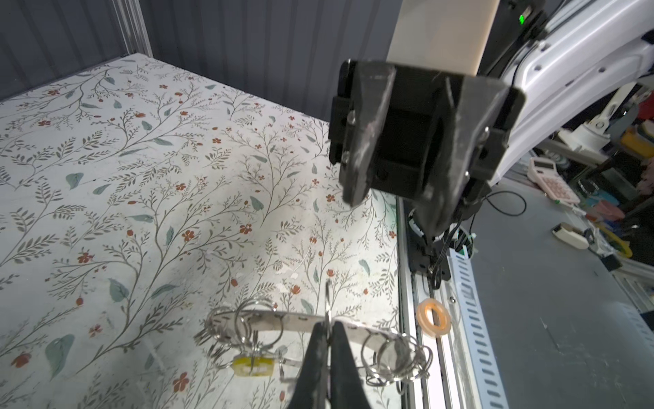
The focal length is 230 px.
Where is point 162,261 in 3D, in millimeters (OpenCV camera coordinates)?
(-208, 68, 290)

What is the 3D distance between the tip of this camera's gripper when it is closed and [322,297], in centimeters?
23.1

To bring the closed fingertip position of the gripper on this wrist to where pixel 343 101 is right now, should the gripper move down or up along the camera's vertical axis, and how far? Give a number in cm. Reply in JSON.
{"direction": "up", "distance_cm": 11.2}

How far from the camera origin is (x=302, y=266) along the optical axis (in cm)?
33.5

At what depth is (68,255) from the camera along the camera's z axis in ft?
0.881

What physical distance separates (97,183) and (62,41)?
14.52 inches

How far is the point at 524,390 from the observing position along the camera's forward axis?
0.997ft

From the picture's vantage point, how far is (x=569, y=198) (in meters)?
0.660

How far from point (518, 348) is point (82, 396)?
52.1 centimetres

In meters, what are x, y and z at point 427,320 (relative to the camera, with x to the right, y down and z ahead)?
(0.140, 0.152, 0.320)

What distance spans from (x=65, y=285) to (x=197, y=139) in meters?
0.279

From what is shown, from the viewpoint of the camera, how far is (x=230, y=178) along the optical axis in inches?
15.90

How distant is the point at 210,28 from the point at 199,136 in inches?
12.02

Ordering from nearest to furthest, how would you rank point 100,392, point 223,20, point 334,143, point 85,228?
1. point 334,143
2. point 100,392
3. point 85,228
4. point 223,20

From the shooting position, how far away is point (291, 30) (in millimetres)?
536

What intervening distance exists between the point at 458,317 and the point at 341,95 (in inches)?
13.97

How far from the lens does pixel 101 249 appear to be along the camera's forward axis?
0.281 metres

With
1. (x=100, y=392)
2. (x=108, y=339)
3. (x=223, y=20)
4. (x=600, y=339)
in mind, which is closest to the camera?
(x=100, y=392)

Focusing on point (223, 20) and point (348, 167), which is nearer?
point (348, 167)

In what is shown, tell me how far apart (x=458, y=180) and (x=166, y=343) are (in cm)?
30.6

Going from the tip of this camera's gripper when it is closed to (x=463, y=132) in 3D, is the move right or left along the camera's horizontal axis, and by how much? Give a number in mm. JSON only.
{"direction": "right", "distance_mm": 53}

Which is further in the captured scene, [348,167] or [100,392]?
[100,392]

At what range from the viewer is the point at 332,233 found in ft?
1.271

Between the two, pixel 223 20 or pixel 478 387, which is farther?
pixel 223 20

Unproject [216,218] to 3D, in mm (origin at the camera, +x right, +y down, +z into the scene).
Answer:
(-167, 20, 348)

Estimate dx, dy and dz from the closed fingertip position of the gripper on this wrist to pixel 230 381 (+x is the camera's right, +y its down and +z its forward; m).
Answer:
(-0.099, 0.119, 0.141)

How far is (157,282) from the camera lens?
0.275 meters
